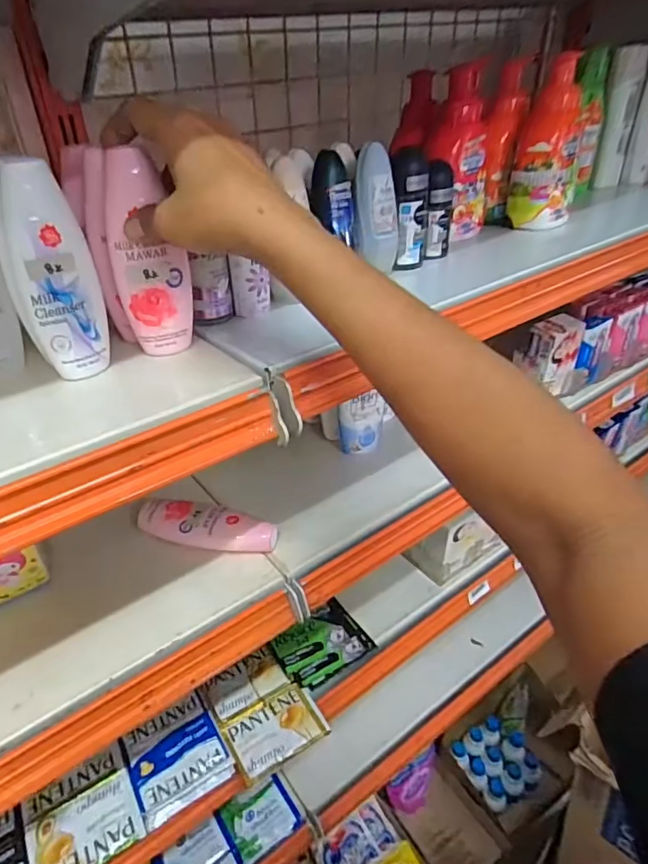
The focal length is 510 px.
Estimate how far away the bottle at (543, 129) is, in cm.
54.7
